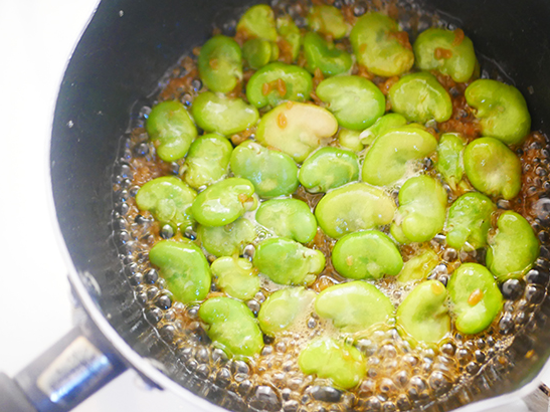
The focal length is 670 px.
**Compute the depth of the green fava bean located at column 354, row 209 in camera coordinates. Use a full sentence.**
Measured from the camera, the green fava bean located at column 354, row 209 is 7.8 in away.

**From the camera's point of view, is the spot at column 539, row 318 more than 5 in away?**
yes

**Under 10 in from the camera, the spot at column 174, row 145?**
yes

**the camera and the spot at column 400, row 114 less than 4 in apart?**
no

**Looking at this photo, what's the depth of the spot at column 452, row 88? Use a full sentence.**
The spot at column 452, row 88 sits 8.5 in from the camera.

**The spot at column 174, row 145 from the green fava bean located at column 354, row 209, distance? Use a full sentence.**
Between the spot at column 174, row 145 and the green fava bean located at column 354, row 209, the distance is 2.4 in.

